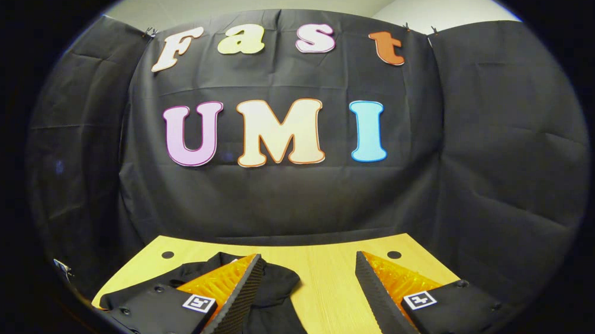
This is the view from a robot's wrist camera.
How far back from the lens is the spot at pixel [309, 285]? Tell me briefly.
The camera sees the spot at pixel [309, 285] at a depth of 43.4 cm.
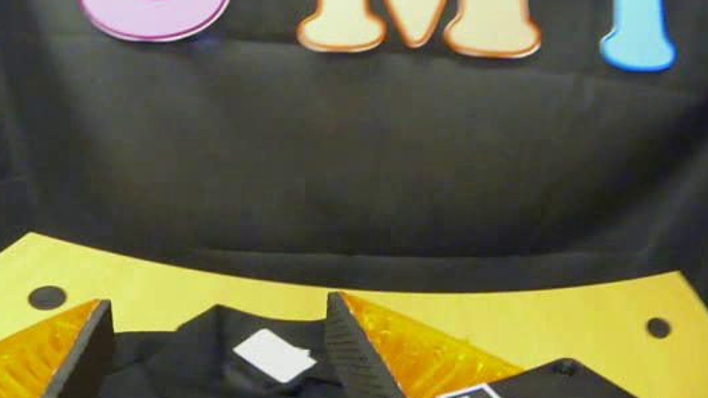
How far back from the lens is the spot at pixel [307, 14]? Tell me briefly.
The camera sees the spot at pixel [307, 14] at a depth of 54.7 cm.
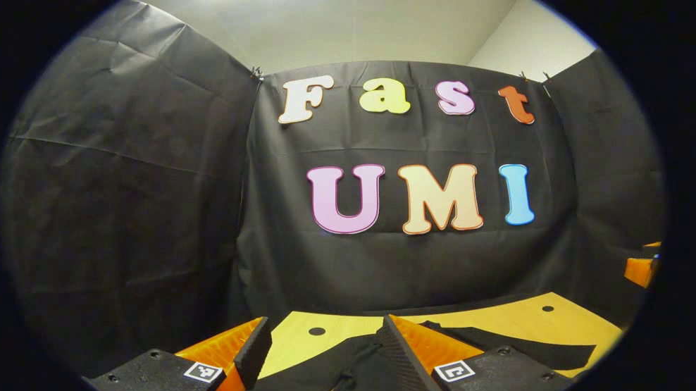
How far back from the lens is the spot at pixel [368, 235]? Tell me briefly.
The camera sees the spot at pixel [368, 235] at a depth of 80.4 cm.
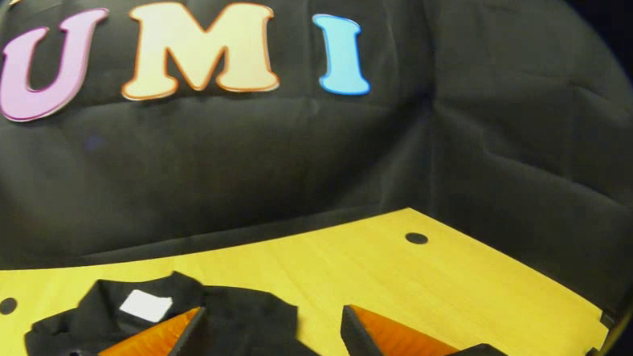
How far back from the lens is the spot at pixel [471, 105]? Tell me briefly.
The camera sees the spot at pixel [471, 105] at a depth of 70.1 cm.
